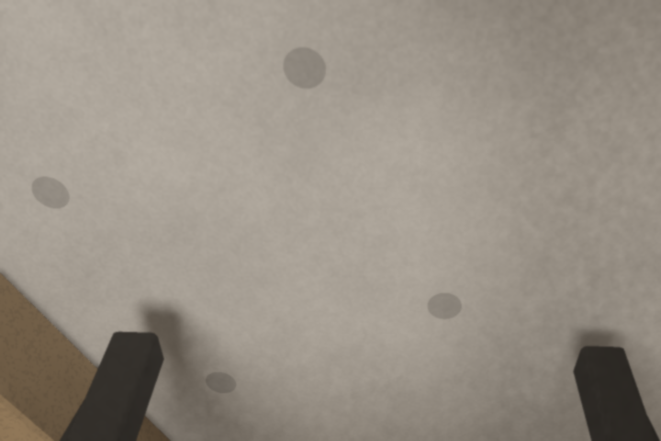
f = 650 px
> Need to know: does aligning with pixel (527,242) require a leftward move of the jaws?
no
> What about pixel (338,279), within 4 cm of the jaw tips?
yes
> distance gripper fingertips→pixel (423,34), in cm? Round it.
7 cm away.
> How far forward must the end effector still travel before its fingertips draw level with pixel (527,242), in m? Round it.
Approx. 0.01 m.
